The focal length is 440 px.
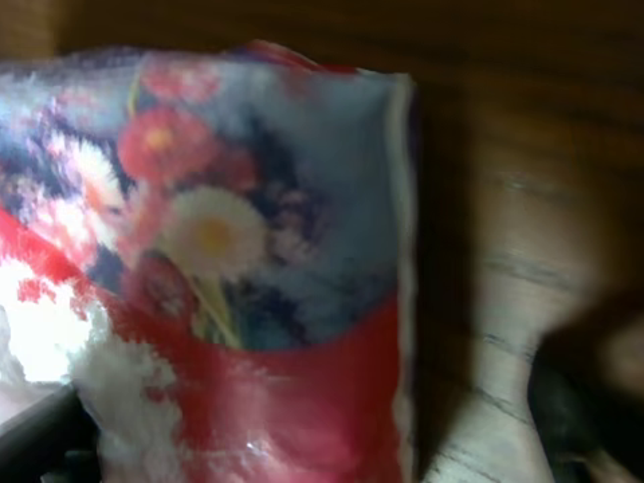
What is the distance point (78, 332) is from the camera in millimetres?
69

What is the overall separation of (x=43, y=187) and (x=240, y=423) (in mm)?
47

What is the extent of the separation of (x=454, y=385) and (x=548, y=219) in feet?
0.15

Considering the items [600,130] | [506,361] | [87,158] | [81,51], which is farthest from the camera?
[81,51]

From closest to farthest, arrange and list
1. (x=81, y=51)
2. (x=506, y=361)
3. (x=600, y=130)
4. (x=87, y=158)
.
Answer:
1. (x=87, y=158)
2. (x=600, y=130)
3. (x=506, y=361)
4. (x=81, y=51)

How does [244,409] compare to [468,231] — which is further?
[468,231]

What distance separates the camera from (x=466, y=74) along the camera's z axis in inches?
3.40

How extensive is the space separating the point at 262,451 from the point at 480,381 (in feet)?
0.19

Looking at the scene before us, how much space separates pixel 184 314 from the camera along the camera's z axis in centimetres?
6.2

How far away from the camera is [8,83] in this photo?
0.209ft

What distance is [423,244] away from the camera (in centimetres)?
10.0

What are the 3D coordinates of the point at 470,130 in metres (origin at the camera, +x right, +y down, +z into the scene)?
(0.030, -0.022, 0.089)

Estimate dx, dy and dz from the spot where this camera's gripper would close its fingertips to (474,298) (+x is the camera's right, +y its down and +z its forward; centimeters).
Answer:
(3.7, -2.2, 0.4)

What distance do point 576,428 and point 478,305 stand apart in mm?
32

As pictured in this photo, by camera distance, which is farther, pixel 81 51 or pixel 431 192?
pixel 81 51

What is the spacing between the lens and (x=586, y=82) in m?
0.08

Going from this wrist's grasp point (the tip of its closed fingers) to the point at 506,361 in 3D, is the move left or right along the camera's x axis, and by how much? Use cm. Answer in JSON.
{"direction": "right", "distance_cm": 4.5}

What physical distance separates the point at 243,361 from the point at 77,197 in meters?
0.03

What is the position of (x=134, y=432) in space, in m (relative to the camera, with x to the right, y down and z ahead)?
(-0.031, 0.032, 0.071)

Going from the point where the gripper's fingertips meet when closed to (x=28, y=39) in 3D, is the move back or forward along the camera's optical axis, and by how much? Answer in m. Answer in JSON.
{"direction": "forward", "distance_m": 0.048}

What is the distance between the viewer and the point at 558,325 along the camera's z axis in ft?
0.30

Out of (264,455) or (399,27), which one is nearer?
(264,455)

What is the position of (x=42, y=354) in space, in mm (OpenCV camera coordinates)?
(-50, 20, 75)

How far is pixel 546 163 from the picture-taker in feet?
0.28

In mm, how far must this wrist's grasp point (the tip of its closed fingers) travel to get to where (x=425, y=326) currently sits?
34

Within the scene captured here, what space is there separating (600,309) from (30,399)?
0.369 feet

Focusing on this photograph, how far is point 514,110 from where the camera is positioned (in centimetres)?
8.4
